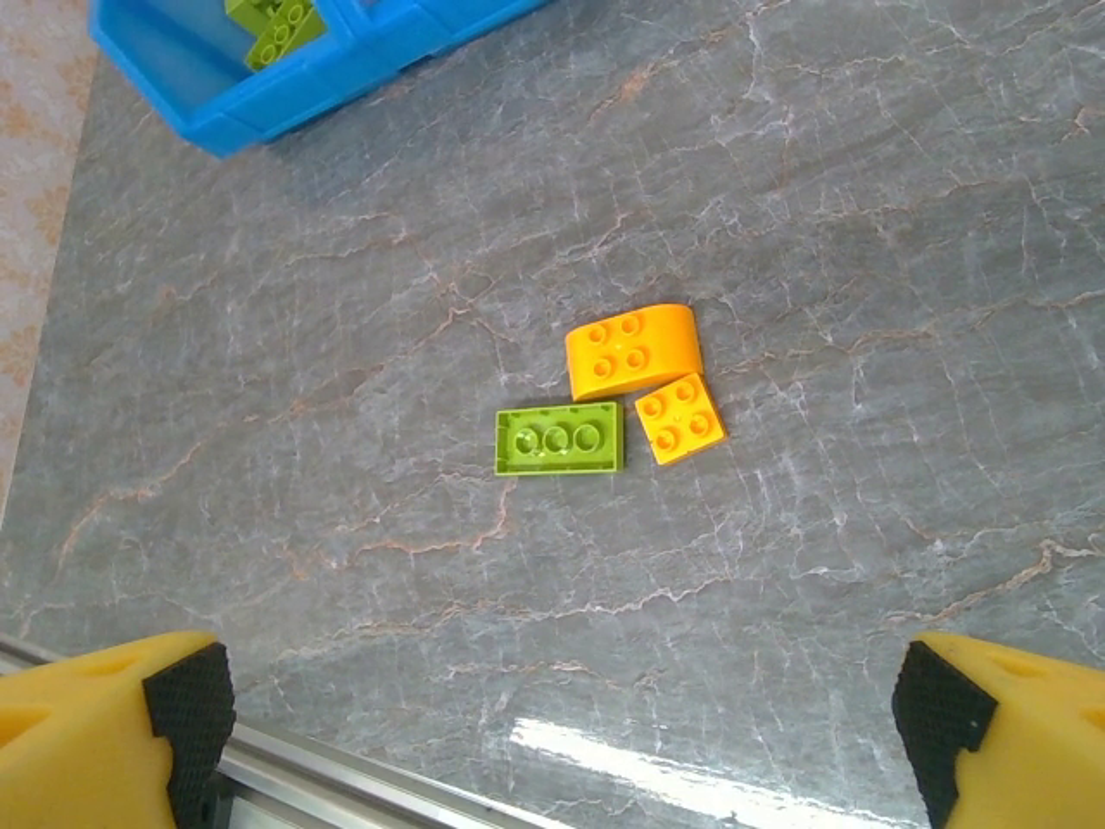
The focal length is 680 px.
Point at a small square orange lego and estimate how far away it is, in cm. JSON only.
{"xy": [681, 418], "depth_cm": 29.5}
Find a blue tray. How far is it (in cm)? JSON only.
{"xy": [178, 50], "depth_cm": 42.9}
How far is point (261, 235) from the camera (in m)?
0.464
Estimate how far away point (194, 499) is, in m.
0.451
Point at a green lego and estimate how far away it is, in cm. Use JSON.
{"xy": [555, 439], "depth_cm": 32.5}
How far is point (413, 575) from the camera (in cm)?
35.8
